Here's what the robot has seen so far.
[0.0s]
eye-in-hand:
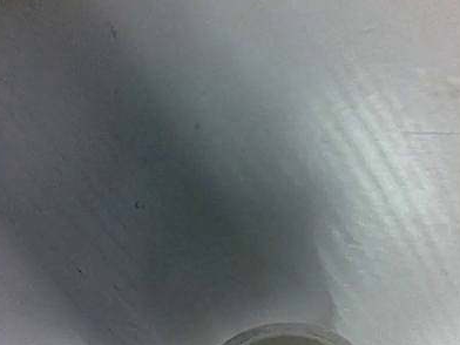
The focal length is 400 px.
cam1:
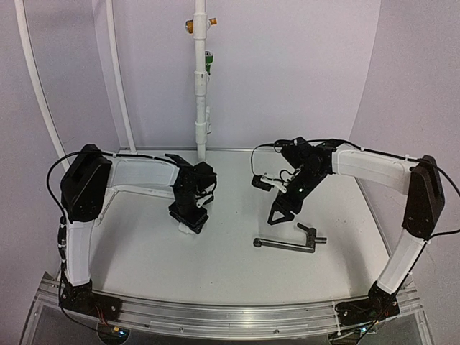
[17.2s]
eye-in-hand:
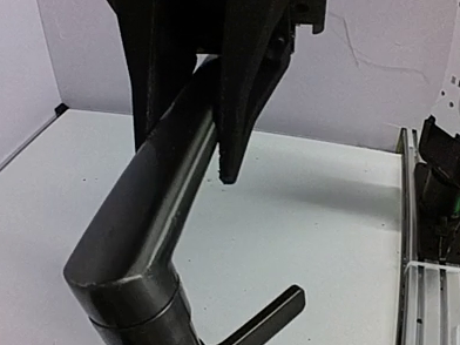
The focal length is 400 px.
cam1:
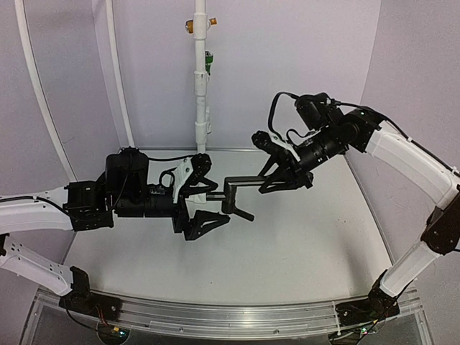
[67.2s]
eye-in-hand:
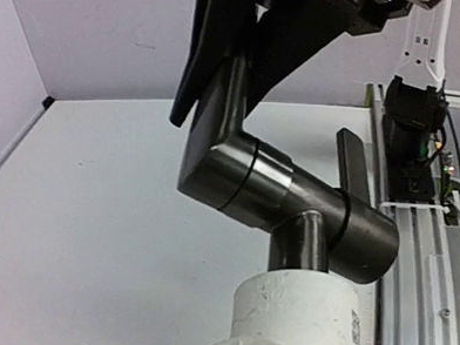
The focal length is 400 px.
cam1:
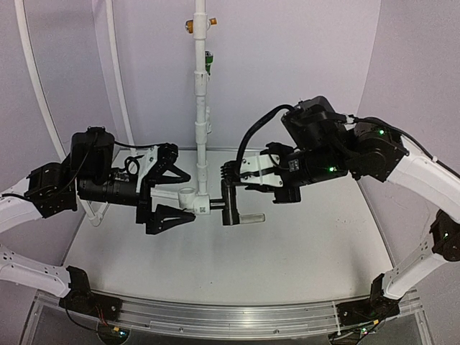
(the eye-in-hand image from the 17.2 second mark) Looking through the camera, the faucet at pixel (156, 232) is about 98 mm away.
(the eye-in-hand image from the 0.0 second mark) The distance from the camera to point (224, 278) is 101 mm.
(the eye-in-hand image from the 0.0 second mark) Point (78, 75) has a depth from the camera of 86 mm.
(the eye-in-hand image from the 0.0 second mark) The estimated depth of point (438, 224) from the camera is 92 mm.
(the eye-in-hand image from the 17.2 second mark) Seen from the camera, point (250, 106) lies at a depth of 167 mm.
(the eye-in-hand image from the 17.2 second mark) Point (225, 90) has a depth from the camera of 141 mm.
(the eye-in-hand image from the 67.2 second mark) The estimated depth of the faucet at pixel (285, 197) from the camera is 122 mm.
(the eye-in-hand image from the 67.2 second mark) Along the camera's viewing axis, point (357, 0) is 138 mm out.
